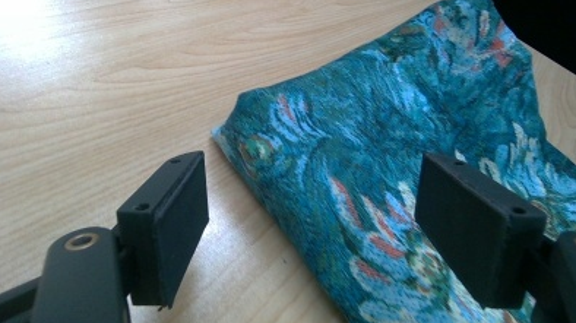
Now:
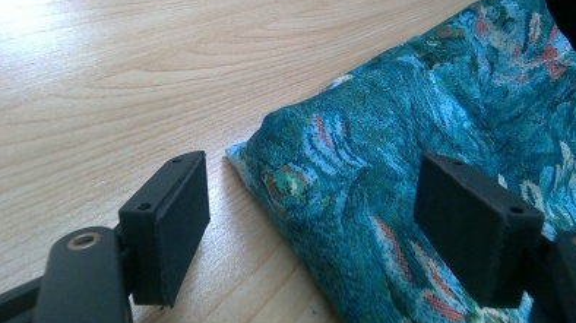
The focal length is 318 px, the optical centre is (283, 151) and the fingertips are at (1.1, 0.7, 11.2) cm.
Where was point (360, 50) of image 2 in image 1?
[337, 50]
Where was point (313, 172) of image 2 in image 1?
[278, 139]
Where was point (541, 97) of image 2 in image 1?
[492, 83]
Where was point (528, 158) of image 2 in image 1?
[484, 138]
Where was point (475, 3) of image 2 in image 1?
[434, 4]
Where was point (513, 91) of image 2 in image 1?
[469, 79]
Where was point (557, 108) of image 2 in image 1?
[508, 93]
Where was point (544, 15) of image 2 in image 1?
[492, 12]
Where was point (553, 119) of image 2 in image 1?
[505, 103]
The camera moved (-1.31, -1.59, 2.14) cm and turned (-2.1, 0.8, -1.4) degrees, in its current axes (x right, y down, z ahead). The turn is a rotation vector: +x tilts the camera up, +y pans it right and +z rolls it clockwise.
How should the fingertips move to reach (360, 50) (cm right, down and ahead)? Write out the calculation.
Same point in image 1: (337, 50)
Lens distortion: small
With the camera's turn undone = (337, 50) rotated by (2.1, -0.8, 1.4) degrees = (336, 39)
Shift in x = 336 − 360 = -24 px
Pixels from centre = 336 − 283 = 53 px
Depth = (focal length × move right − pixels from centre × move ahead) ÷ shift = (318 × (-1.31) − 53 × 2.14) ÷ (-24) = (-416.58 − 113.42) ÷ (-24) = -530 ÷ (-24) = 22.1 cm
Right of the camera = (x − centre x) × depth ÷ focal length = (360 − 283) × 22.1 ÷ 318 = 5.4 cm
Down from the camera = (y − centre y) × depth ÷ focal length = (50 − 151) × 22.1 ÷ 318 = -7.0 cm
Offset = (right, down, depth) − fingertips = (5.4, -7.0, 22.1) − (1.1, 0.7, 11.2) = (4.3, -7.7, 10.9) cm
If I closed now, would that point be between the fingertips? no
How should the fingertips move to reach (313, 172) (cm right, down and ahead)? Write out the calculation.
Same point in image 1: (278, 139)
Lens distortion: small
With the camera's turn undone = (278, 139) rotated by (2.1, -0.8, 1.4) degrees = (274, 127)
Shift in y = 127 − 172 = -45 px
Pixels from centre = 127 − 151 = -24 px
Depth = (focal length × move down − pixels from centre × move ahead) ÷ shift = (318 × (-1.59) − (-24) × 2.14) ÷ (-45) = (-505.62 − (-51.36)) ÷ (-45) = -454.26 ÷ (-45) = 10.1 cm
Right of the camera = (x − centre x) × depth ÷ focal length = (313 − 283) × 10.1 ÷ 318 = 1.0 cm
Down from the camera = (y − centre y) × depth ÷ focal length = (172 − 151) × 10.1 ÷ 318 = 0.7 cm
Offset = (right, down, depth) − fingertips = (1.0, 0.7, 10.1) − (1.1, 0.7, 11.2) = (-0.1, 0.0, -1.1) cm
If I closed now, would that point be between the fingertips? yes
